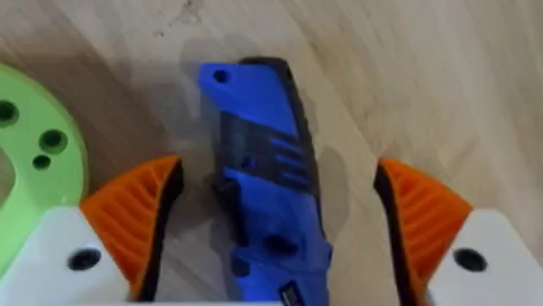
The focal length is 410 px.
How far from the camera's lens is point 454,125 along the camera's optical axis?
328 mm

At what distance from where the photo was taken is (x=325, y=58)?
0.814 feet

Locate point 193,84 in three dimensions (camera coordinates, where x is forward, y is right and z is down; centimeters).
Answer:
(20.7, -4.0, -3.5)

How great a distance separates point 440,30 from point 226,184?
20.8 cm

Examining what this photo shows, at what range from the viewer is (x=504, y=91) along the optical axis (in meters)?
0.358

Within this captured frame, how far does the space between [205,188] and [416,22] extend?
18.6cm

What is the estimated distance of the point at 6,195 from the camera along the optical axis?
16.8 centimetres

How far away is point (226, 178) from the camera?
0.193 m

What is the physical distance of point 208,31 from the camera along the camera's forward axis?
0.206 metres

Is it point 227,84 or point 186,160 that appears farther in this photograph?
point 186,160

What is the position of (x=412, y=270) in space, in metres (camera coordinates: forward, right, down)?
(0.128, 0.044, 0.037)

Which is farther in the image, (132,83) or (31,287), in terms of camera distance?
(132,83)

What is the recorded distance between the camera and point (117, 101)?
0.189 metres

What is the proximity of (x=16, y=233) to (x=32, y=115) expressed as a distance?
4.7 cm

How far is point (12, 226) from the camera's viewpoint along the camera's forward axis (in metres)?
0.158

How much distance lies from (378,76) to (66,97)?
0.190 m

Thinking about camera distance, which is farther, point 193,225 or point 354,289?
point 354,289

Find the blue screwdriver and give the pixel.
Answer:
(263, 175)
